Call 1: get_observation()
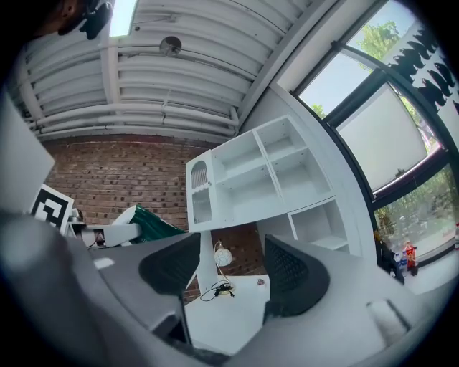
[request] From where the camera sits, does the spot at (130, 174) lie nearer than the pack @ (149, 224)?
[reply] no
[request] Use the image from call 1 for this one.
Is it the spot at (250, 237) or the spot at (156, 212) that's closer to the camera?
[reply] the spot at (156, 212)
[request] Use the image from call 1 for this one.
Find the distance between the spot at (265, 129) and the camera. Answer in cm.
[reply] 74.8 centimeters
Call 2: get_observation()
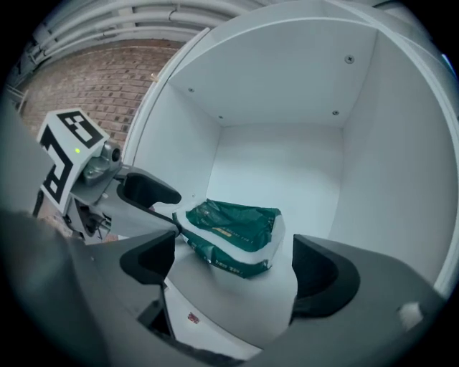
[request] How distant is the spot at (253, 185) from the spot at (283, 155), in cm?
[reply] 11.1 centimeters
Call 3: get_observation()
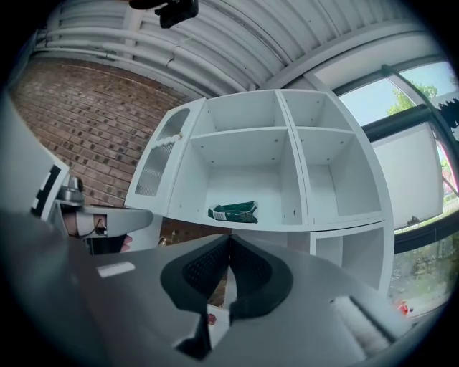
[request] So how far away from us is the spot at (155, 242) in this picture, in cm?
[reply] 50.2 centimeters
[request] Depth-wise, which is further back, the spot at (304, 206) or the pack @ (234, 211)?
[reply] the pack @ (234, 211)
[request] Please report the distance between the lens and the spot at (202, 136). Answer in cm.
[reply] 39.9 centimeters
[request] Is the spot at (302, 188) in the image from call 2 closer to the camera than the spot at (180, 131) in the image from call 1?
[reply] yes
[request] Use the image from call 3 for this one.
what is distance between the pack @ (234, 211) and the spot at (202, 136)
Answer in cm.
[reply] 30.2 centimeters
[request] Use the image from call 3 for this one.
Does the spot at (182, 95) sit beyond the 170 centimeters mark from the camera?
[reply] no
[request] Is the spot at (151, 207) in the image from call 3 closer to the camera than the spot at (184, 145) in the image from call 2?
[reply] no
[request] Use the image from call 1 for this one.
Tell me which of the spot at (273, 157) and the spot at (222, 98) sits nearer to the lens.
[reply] the spot at (273, 157)
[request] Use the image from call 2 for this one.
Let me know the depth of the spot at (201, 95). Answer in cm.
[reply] 22.3 centimeters
